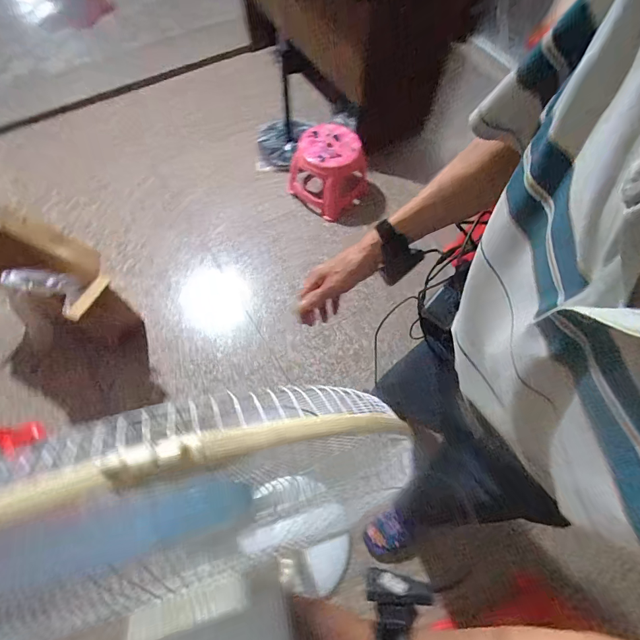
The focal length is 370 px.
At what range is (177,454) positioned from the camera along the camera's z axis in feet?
0.567

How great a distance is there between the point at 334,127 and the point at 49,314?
1.269 metres

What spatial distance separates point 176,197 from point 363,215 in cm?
90.3

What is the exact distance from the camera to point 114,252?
62.22 inches

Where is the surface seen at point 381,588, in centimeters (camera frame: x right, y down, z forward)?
(6.4, 28.1, 38.2)

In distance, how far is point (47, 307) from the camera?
1.100m

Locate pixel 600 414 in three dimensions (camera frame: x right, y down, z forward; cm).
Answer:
(20.1, 6.8, 26.2)

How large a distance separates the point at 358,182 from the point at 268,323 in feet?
2.527

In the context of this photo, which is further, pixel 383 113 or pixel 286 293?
pixel 383 113

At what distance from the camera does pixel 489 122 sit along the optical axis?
37.5cm

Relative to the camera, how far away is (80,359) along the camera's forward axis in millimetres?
1273

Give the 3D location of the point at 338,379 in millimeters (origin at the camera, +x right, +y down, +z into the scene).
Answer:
(70, 220, 1360)

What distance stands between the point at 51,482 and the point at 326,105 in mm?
2058

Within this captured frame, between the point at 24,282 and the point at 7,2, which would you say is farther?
the point at 7,2

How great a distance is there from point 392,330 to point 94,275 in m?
1.063

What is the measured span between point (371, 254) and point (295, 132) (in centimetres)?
149.5

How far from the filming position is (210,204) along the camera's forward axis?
1638 millimetres

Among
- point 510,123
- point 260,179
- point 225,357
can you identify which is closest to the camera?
point 510,123

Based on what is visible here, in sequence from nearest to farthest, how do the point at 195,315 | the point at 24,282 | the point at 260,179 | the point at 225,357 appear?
1. the point at 24,282
2. the point at 225,357
3. the point at 195,315
4. the point at 260,179

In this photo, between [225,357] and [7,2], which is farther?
[7,2]

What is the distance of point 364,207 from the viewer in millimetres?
1728

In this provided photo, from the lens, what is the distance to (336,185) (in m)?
1.584

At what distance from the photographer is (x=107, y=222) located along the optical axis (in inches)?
61.66
